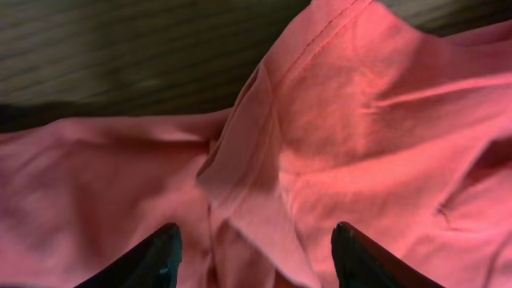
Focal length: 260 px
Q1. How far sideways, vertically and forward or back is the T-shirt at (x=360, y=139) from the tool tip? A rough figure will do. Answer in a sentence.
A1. It's 2 in to the right, 1 in up and 2 in forward.

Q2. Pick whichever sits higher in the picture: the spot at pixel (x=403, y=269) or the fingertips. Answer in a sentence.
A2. The fingertips are higher in the picture.

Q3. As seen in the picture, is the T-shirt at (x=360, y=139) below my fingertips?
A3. No.

